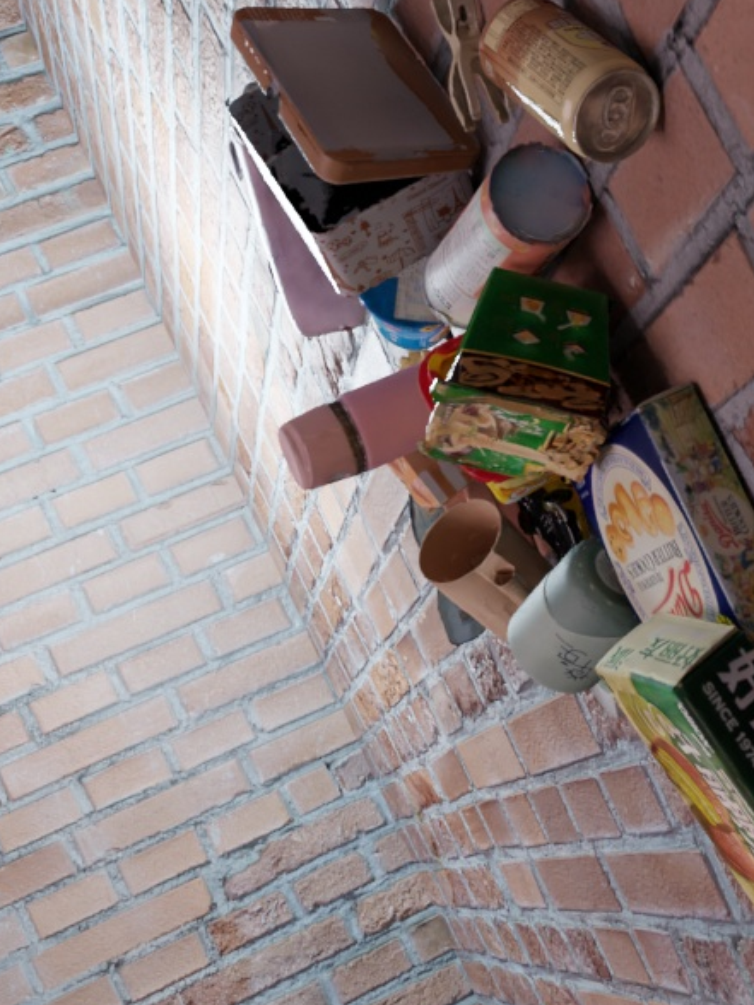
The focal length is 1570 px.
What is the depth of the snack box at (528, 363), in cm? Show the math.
Opposite edges: (508, 270), (508, 480)
True span parallel to the image plane ≈ 13.8 cm
Span in pixels = 480 - 270 = 210 px
Depth = focal length · true span / span in pixels = 1570 · 13.8 / 210 = 103.2 cm
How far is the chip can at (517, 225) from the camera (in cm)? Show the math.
Opposite edges: (578, 160), (428, 310)
True span parallel to the image plane ≈ 14.6 cm
Span in pixels = √((578 - 428)² + (310 - 160)²) = 212 px
Depth = focal length · true span / span in pixels = 1570 · 14.6 / 212 = 108.1 cm
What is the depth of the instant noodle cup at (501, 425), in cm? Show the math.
Opposite edges: (420, 365), (595, 461)
True span parallel to the image plane ≈ 14.6 cm
Span in pixels = √((595 - 420)² + (461 - 365)²) = 200 px
Depth = focal length · true span / span in pixels = 1570 · 14.6 / 200 = 114.6 cm
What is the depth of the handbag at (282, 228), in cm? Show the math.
Opposite edges: (232, 100), (338, 333)
True span parallel to the image plane ≈ 23.0 cm
Span in pixels = √((338 - 232)² + (333 - 100)²) = 256 px
Depth = focal length · true span / span in pixels = 1570 · 23.0 / 256 = 141.1 cm
